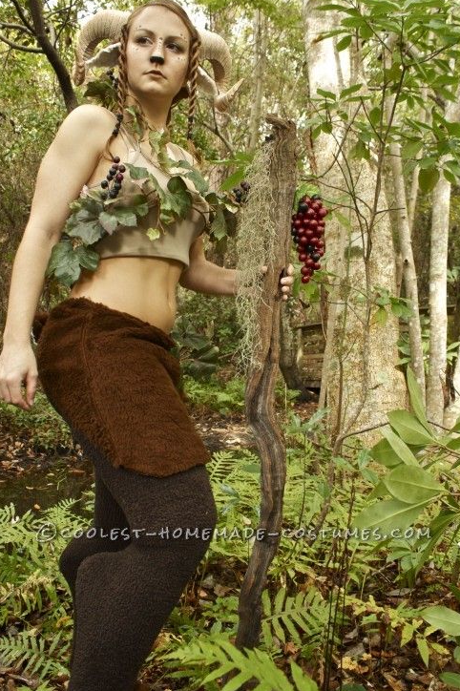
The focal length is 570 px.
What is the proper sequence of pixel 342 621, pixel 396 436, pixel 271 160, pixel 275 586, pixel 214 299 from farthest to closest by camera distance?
pixel 214 299 → pixel 275 586 → pixel 342 621 → pixel 271 160 → pixel 396 436

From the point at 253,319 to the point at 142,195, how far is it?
0.45m

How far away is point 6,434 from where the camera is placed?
6.07 m

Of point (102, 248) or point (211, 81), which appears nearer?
point (102, 248)

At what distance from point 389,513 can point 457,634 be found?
267 mm

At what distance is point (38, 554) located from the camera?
8.52ft

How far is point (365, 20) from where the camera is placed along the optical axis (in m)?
1.48

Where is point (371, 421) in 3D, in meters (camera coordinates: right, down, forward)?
(0.88, 0.47, 3.51)

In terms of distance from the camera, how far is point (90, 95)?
1753mm

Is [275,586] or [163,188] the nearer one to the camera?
[163,188]

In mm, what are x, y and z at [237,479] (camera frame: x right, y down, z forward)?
(37, 681, 2896)

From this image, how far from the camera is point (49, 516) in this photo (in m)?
2.72

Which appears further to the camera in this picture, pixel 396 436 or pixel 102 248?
pixel 102 248

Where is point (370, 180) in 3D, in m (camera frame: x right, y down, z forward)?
(0.93, -1.09, 3.76)

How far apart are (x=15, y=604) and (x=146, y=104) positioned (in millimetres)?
1892

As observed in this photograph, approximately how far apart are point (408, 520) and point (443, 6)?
4.06 ft

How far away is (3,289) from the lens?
8.88m

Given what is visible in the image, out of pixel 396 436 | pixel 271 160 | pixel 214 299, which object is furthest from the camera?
pixel 214 299

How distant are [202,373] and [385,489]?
42.2 inches

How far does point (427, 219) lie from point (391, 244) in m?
9.61

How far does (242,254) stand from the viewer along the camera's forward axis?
155 cm

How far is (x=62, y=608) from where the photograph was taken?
2199 millimetres

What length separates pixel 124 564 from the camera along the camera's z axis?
3.94 ft
